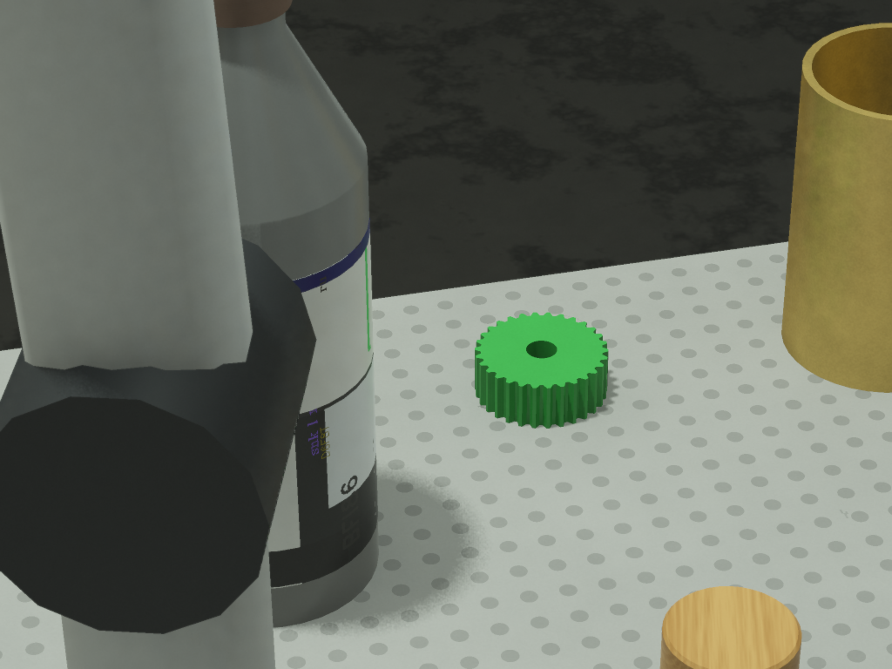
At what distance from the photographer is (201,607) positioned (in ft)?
1.85

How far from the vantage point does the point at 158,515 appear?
0.55 metres

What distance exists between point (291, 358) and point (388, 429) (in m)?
0.27

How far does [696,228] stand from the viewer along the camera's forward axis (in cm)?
241.0

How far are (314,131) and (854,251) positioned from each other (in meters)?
0.22

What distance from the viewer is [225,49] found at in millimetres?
682

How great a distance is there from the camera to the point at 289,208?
69.0cm

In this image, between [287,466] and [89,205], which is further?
[287,466]

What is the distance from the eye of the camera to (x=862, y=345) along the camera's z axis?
853 mm

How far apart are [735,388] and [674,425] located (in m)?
0.03

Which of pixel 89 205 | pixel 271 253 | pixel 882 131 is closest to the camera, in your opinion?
pixel 89 205

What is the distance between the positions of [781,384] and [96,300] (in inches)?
14.93

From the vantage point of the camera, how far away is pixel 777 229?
7.900ft

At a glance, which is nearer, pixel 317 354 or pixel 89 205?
pixel 89 205

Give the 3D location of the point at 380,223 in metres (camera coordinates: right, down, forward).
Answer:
(-0.061, -0.103, 2.422)

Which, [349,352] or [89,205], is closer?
[89,205]

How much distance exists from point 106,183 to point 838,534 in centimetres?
35.0

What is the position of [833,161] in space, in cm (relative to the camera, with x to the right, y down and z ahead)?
(12.2, -5.4, 82.4)

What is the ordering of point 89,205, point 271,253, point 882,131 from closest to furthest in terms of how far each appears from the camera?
point 89,205
point 271,253
point 882,131

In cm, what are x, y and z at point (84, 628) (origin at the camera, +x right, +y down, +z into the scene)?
(-8.2, 6.6, 59.2)

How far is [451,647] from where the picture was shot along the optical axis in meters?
0.76

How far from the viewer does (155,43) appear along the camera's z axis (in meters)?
0.51
